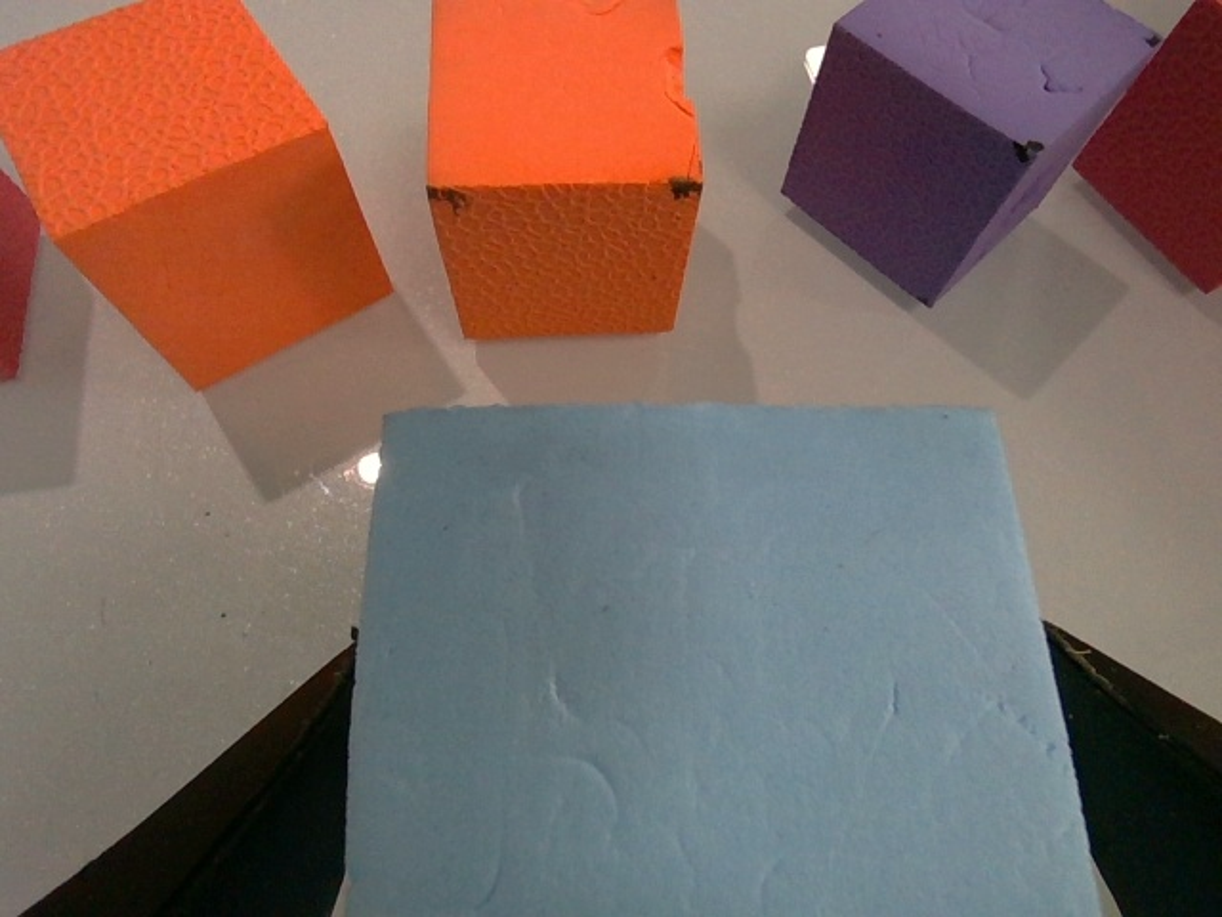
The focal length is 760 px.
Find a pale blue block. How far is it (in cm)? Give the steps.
Location: (707, 669)
Edges: (356, 661), (1051, 661)
Apparent size = 1051 - 356 = 695 px
Actual size ≈ 6.1 cm
Depth = focal length * actual size / apparent size = 760 * 6.1 / 695 = 6.7 cm
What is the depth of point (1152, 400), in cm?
21.5
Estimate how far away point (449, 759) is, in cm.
6.3
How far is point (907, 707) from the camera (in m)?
0.065
